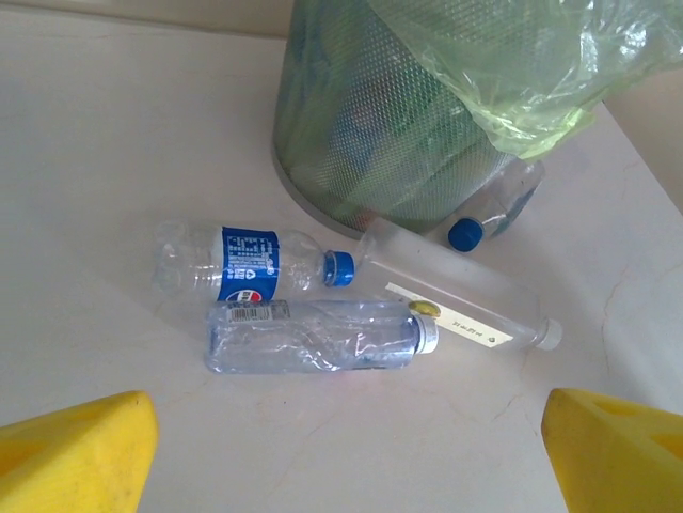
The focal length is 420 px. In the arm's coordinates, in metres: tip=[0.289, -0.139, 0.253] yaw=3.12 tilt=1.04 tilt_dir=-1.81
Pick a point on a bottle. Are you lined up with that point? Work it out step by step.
Bottle: at (273, 337)
Where the gripper would land if lowered straight down: (232, 481)
Offset right in the picture ≈ 0.011 m
Offset up in the picture ≈ 0.085 m
Picture right, in the arm's axes = (cos(yaw), sin(yaw)) = (cos(3.12), sin(3.12)) = (-1.000, 0.022)
Picture up, in the arm's axes = (-sin(yaw), cos(yaw)) = (-0.022, -1.000)
Move = offset right * picture right + offset up * picture up = 0.011 * (-1.000, 0.022) + 0.085 * (-0.022, -1.000) = (-0.013, -0.085) m
New position = tip + move = (0.289, -0.139) + (-0.013, -0.085) = (0.276, -0.224) m
Length of the move = sqrt((-0.013)^2 + (-0.085)^2) = 0.086 m
Lined up (within 0.02 m)? 0.086 >= 0.02, so no
